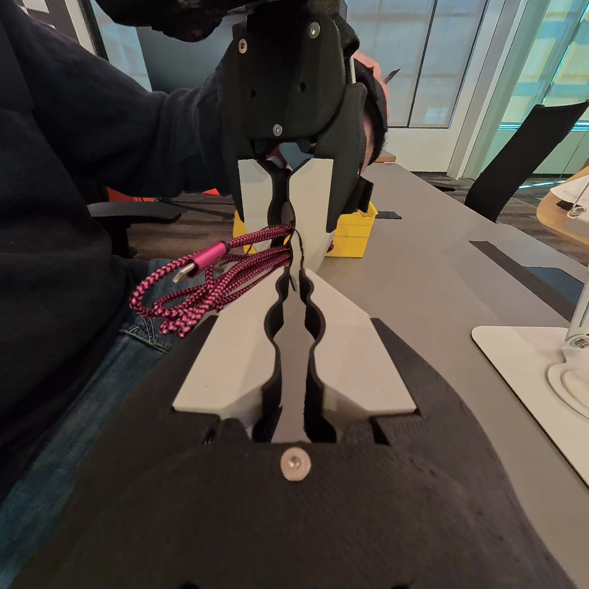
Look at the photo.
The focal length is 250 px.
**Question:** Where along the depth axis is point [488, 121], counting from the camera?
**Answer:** Roughly 4.033 m.

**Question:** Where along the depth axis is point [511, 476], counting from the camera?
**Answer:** Roughly 0.217 m.

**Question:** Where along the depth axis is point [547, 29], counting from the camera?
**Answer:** Roughly 3.566 m.

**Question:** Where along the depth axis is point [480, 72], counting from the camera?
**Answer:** Roughly 3.930 m.

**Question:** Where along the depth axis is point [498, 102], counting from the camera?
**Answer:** Roughly 3.871 m.

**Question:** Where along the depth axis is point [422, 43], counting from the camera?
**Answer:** Roughly 3.785 m.

